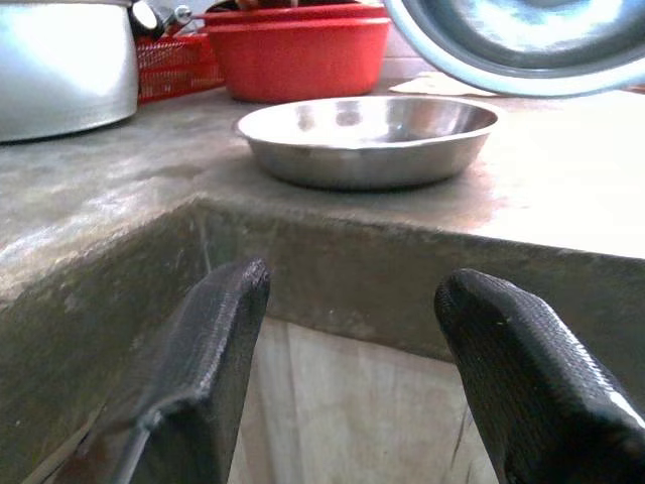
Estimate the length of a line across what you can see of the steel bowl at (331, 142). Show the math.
True span ≈ 13.2 cm
Endpoints: (248, 142), (484, 142)
Span in the image = 484 − 248 = 236 px
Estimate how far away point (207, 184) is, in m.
0.255
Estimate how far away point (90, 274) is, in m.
0.178
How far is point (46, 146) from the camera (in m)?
0.366
